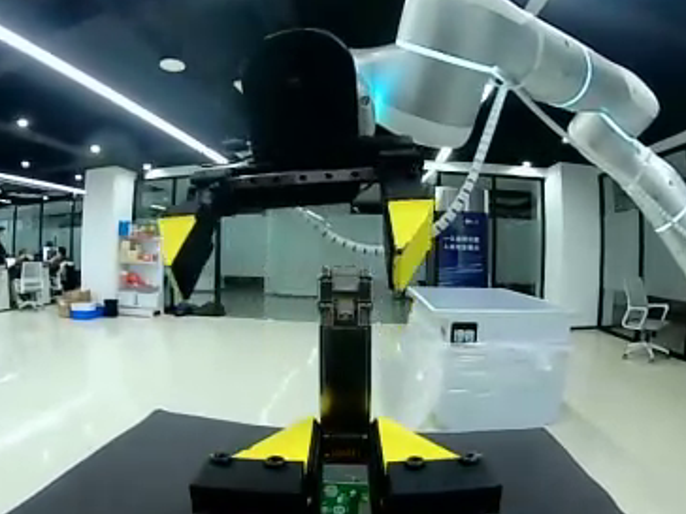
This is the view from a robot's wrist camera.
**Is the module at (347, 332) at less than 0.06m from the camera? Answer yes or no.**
No.

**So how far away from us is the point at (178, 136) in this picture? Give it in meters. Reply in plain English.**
From the viewpoint of this photo, the point at (178, 136) is 4.41m away.

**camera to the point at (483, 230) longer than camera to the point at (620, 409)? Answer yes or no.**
Yes.

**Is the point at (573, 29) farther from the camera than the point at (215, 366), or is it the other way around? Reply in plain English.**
For the point at (573, 29) versus the point at (215, 366), the deeper object is the point at (215, 366).

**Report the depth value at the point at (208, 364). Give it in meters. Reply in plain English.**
Along the camera's viewing axis, the point at (208, 364) is 3.52m out.

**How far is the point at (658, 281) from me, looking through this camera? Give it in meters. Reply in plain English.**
The estimated depth of the point at (658, 281) from the camera is 3.92m.

